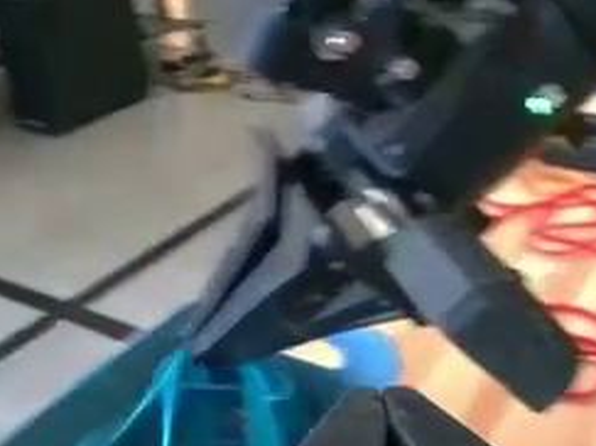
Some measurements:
> 290 cm — is point (28, 405) closer than that to the camera?
yes
> What's the depth of point (418, 162) in this frame?
23.0 cm
> Point (450, 366) — depth?
38.5 cm
> Depth reading at point (592, 263)?
46.5 cm
